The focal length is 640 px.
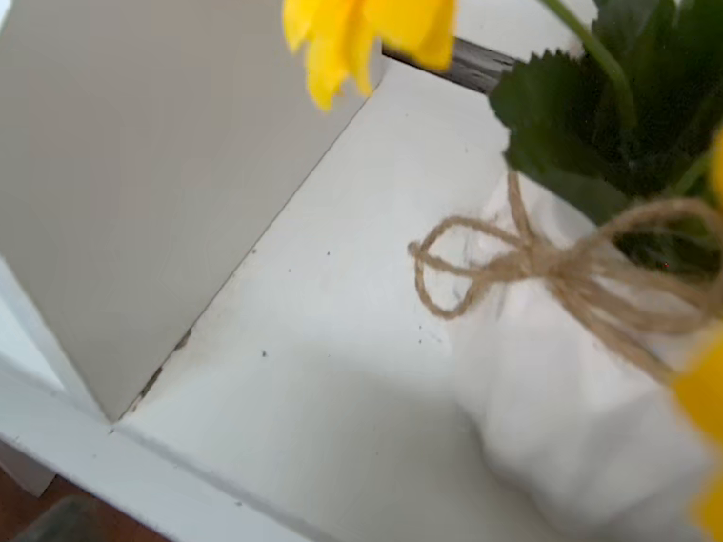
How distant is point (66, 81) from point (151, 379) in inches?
3.24

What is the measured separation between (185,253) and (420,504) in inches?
3.18

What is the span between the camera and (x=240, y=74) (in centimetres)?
15.8

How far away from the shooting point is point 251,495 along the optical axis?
0.529 feet

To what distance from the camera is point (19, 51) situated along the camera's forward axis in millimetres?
106

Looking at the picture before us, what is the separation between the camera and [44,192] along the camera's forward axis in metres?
0.122

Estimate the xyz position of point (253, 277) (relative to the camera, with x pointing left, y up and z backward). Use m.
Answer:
(0.030, 0.000, -0.192)

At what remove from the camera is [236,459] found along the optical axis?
165 millimetres

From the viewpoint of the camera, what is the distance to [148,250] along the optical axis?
0.508 feet

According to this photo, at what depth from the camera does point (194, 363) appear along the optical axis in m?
0.178

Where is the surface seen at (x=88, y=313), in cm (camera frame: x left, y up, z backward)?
(5.7, -0.7, -14.6)

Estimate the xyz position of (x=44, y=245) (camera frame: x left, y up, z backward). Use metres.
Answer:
(0.058, 0.006, -0.127)

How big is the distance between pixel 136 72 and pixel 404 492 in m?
0.107

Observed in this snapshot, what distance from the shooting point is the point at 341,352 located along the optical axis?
18.0cm

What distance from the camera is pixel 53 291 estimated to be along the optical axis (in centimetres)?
13.4
